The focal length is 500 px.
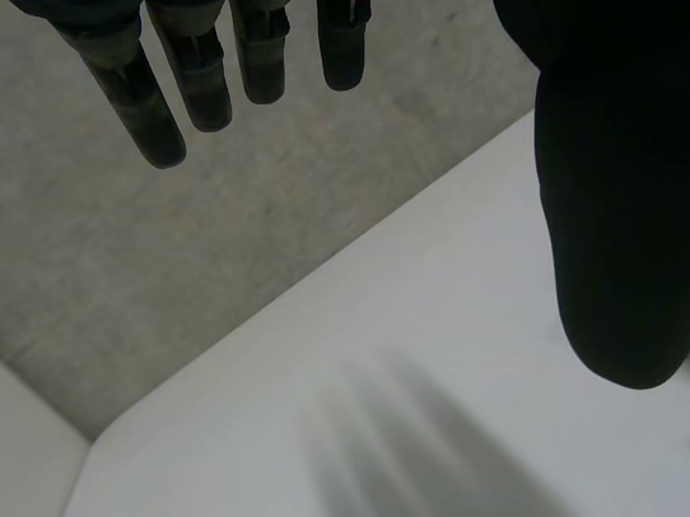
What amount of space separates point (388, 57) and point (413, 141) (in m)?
0.111

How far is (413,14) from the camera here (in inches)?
25.61

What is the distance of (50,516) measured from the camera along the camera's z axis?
47.2 cm

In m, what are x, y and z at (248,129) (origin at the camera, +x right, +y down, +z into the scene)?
(-0.117, -0.158, 0.625)

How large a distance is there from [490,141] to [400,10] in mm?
210

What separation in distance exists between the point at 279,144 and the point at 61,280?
12.13 inches

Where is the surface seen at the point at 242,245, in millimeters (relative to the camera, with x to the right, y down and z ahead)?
(-131, -17, 648)

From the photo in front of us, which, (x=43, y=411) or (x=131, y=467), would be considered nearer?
(x=131, y=467)

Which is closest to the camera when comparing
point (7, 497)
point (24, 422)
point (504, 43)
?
point (7, 497)

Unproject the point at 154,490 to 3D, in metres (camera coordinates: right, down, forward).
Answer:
(-0.162, 0.198, 0.420)

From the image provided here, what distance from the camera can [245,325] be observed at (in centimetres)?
65.4

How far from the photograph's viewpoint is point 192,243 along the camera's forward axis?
63.2cm

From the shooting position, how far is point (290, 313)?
1.934 feet

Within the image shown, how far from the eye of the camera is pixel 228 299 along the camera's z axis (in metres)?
0.656

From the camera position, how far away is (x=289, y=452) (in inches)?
13.88

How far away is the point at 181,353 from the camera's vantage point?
2.141 ft

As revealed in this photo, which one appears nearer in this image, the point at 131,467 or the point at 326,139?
the point at 131,467

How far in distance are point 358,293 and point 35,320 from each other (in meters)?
0.393

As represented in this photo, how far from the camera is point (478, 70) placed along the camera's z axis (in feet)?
2.254

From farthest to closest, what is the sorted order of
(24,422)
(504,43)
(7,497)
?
(504,43) > (24,422) > (7,497)

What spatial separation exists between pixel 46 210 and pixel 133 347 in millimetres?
190

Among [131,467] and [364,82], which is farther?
[364,82]

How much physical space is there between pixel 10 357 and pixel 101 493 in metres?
0.233
